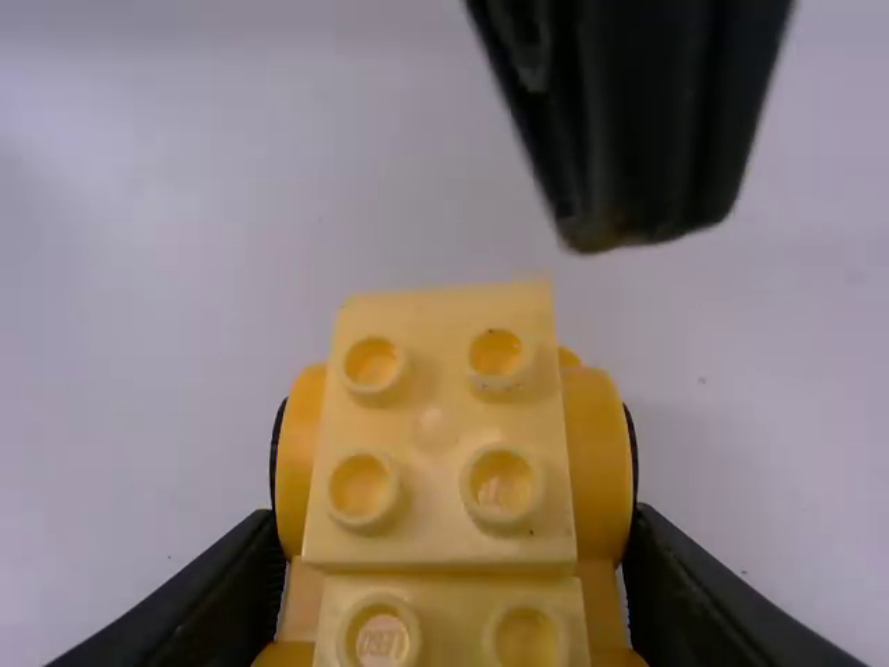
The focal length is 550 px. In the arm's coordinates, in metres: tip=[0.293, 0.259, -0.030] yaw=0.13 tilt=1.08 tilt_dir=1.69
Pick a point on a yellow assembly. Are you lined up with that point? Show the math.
Yellow assembly: pixel (434, 431)
Spot straight below the gripper: (450, 539)
Offset right in the image ≈ -0.002 m
Offset up in the image ≈ 0.005 m
Image right, in the arm's axes = (cos(yaw), sin(yaw)) = (cos(0.13), sin(0.13)) = (0.992, 0.130)
Image up, in the arm's axes = (-sin(yaw), cos(yaw)) = (-0.130, 0.992)
Move = offset right × image right + offset up × image up = -0.002 × (0.992, 0.130) + 0.005 × (-0.130, 0.992) = (-0.003, 0.005) m
New position = tip + move = (0.293, 0.259) + (-0.003, 0.005) = (0.290, 0.264) m
Length of the move = √((-0.003)² + 0.005²) = 0.006 m
Lined up (within 0.02 m)? 0.006 < 0.02, so yes
